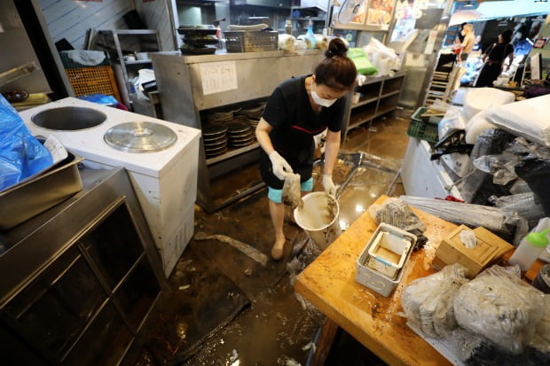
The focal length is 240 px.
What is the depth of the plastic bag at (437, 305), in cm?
66.6
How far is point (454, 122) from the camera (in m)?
2.089
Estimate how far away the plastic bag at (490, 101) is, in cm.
180.1
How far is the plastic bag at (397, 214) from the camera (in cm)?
106.1
